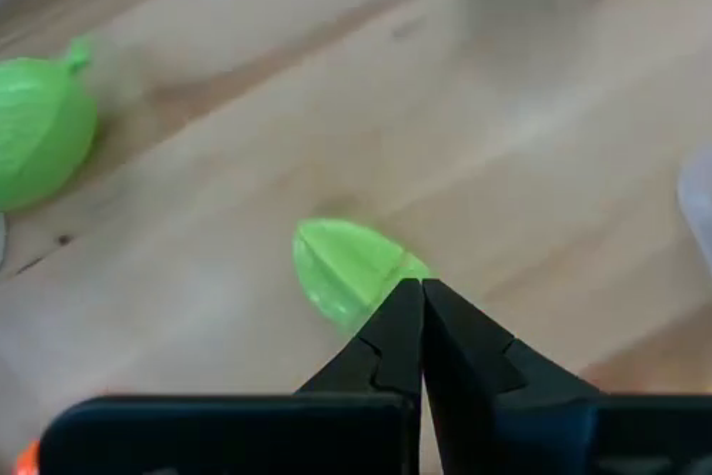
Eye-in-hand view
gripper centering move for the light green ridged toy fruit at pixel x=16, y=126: left 16.3cm; up 2.9cm
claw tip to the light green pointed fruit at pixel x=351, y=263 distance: 11.6cm
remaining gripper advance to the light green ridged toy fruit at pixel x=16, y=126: 9.3cm
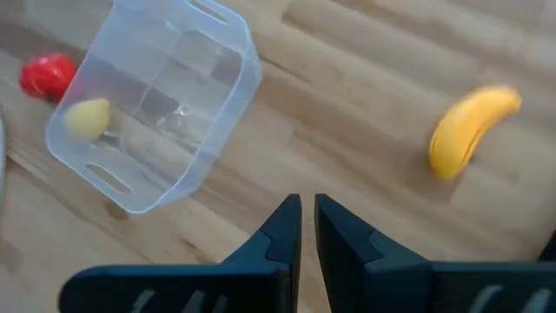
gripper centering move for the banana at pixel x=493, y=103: right 18.3cm; up 1.3cm
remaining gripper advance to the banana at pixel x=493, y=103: 16.3cm
